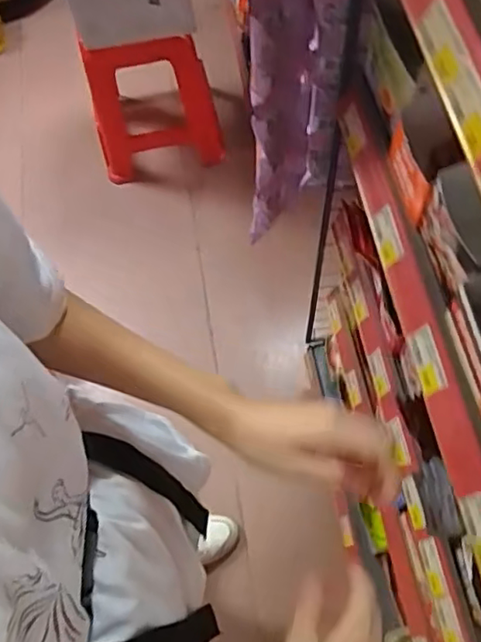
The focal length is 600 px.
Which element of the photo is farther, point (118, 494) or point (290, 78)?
point (290, 78)

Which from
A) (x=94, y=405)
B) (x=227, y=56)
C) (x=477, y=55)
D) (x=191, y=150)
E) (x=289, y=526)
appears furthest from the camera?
(x=227, y=56)

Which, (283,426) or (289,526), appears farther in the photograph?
(289,526)

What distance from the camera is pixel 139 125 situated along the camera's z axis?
1.641m

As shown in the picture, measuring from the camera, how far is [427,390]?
545mm

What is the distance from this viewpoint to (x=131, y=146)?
160.0 centimetres

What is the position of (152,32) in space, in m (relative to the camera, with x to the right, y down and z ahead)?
(-0.186, -0.612, 1.268)

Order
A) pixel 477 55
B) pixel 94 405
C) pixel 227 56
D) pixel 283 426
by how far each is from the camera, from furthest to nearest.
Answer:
pixel 227 56
pixel 94 405
pixel 283 426
pixel 477 55

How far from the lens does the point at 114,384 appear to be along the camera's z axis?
0.482 metres

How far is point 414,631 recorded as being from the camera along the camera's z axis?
2.894 ft

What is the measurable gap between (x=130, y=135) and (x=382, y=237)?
1170mm

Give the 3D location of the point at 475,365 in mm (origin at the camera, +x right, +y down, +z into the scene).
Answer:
(197, 37, 490)

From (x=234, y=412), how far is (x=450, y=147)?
1.101ft

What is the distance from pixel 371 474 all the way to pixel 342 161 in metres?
0.529

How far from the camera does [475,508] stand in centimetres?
49.1

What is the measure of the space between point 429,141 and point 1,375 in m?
0.456

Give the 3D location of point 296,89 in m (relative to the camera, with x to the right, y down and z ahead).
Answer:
(0.065, -0.267, 0.685)

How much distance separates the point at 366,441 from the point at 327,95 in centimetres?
49.1

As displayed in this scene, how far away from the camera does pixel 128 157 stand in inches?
64.14

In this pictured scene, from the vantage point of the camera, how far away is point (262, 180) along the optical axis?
2.519 feet

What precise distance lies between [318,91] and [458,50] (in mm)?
398

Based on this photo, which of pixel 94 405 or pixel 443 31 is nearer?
pixel 443 31

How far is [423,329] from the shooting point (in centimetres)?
55.7
